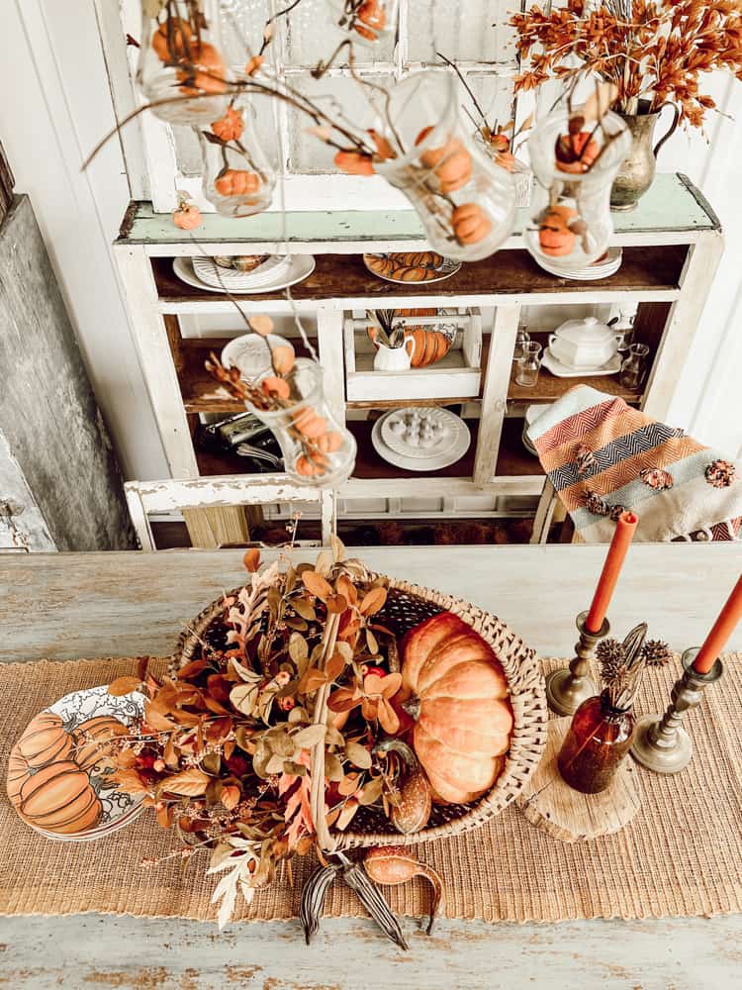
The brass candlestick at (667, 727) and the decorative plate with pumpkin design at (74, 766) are 3 ft apart.
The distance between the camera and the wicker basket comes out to 4 ft.
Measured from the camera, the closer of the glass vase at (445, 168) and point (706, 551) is the glass vase at (445, 168).
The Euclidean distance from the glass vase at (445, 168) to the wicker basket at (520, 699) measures 2 ft.
